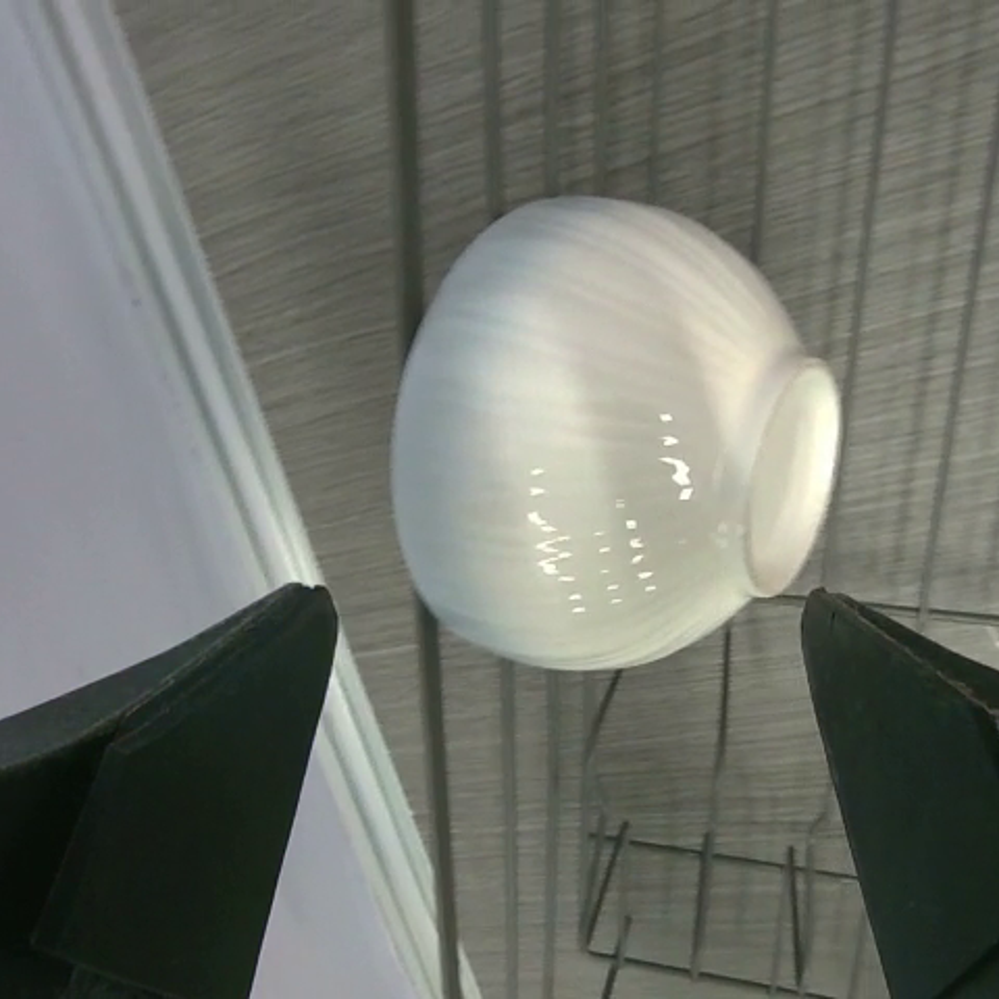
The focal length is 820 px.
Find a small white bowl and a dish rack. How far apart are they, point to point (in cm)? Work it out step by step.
Small white bowl: at (617, 427), depth ≈ 15.5 cm
Dish rack: at (987, 198), depth ≈ 23.6 cm
Gap across the image ≈ 13.4 cm
Depth gap = 23.6 − 15.5 = 8.1 cm
Total distance = √(gap across the image² + depth gap²) = √(13.4² + 8.1²) = 15.7 cm
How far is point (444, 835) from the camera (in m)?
0.357
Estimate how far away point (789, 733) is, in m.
0.305
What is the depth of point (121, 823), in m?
0.080
